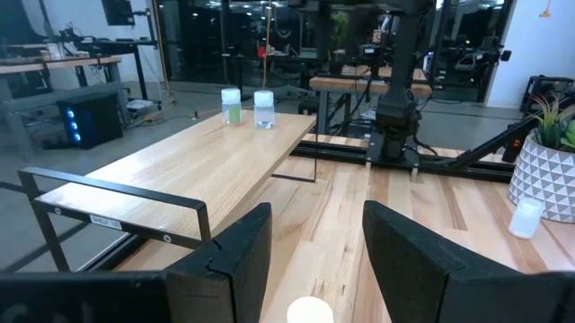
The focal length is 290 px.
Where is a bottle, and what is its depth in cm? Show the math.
Position in the image: (264, 117)
Edges: (264, 91), (264, 128)
Span in the image = 128 - 91 = 37 px
Real span ≈ 6.4 cm
Distance = focal length × real span / span in the image = 290 × 6.4 / 37 = 50.2 cm
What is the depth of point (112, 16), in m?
3.460
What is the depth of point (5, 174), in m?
2.405
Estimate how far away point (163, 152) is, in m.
0.403
